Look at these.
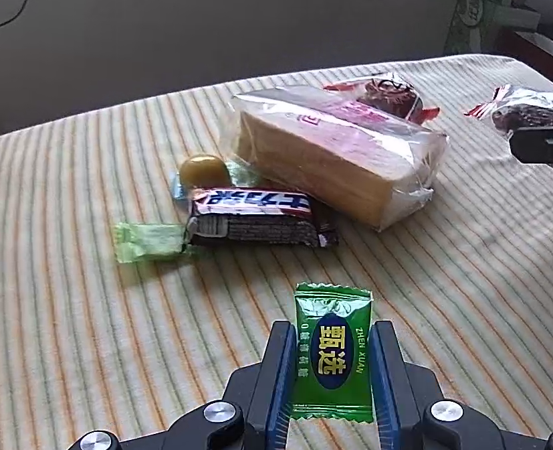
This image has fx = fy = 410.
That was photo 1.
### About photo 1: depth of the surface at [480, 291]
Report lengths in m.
0.190 m

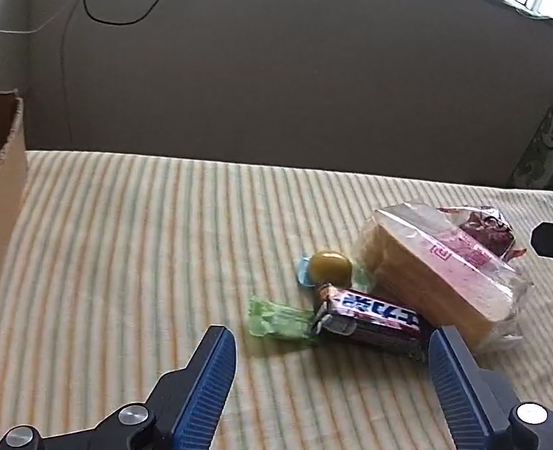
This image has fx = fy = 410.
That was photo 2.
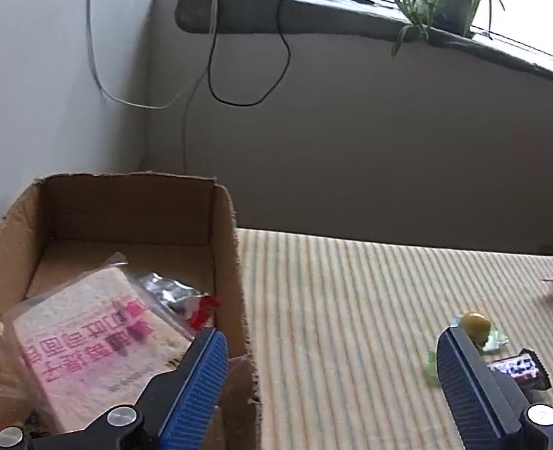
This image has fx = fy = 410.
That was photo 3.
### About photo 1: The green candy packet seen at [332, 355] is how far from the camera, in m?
0.114 m

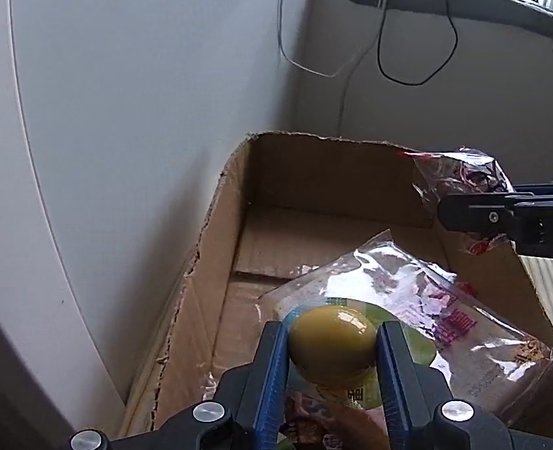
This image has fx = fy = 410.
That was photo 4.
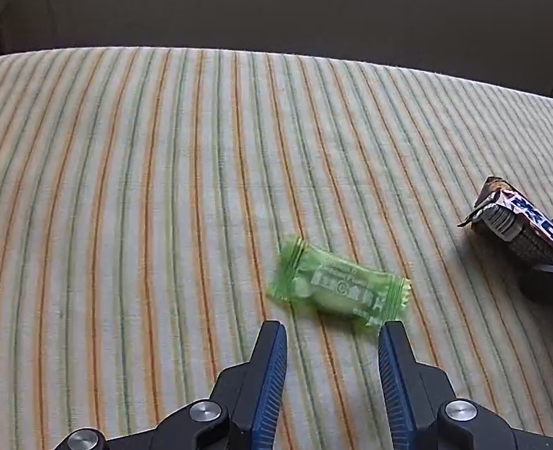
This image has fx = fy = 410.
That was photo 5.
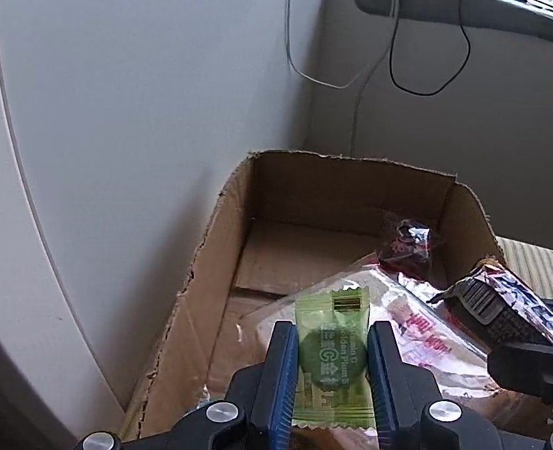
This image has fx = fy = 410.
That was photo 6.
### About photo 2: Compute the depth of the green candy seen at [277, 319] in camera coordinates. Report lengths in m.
0.219 m

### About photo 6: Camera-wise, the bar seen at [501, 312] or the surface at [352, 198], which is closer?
The bar seen at [501, 312]

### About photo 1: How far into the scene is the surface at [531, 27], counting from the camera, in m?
0.781 m

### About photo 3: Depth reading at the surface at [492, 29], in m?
1.300 m

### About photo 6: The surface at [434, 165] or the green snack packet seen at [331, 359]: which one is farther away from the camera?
The surface at [434, 165]

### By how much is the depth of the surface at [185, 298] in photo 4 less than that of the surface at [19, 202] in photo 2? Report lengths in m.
0.079 m

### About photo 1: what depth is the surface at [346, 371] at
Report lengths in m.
0.112 m

